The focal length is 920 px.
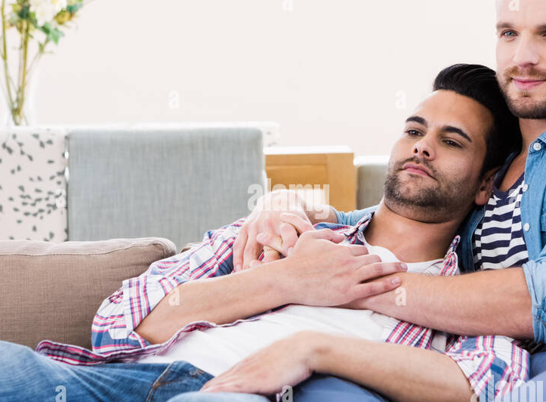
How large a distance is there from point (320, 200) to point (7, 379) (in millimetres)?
1662

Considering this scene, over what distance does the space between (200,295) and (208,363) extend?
0.14 metres

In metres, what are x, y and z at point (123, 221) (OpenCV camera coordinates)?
(-0.45, 0.06, 2.78)

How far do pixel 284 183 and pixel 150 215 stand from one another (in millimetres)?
444

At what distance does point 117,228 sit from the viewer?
279 cm

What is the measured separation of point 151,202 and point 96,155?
218 mm

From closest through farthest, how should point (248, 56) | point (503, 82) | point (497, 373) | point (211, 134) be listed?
point (497, 373), point (503, 82), point (211, 134), point (248, 56)

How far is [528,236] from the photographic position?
1583mm

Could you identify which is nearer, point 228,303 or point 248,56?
point 228,303

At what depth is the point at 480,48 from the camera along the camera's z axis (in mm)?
4490

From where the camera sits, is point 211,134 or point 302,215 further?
point 211,134

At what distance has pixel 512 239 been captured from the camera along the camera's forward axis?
163 centimetres

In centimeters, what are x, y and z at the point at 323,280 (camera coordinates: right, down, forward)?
(8, 13, 149)

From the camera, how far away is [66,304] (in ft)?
5.60

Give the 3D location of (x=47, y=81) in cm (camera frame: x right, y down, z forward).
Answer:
(-111, -58, 456)

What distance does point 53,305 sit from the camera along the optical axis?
5.59 feet

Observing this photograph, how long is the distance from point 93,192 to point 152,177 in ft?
0.61

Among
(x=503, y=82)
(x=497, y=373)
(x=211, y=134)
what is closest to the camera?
(x=497, y=373)

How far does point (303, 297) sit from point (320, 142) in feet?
10.2

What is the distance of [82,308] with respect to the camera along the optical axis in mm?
1707

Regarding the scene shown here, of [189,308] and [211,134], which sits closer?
[189,308]

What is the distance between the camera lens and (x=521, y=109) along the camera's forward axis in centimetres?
167

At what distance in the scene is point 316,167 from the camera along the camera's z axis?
113 inches
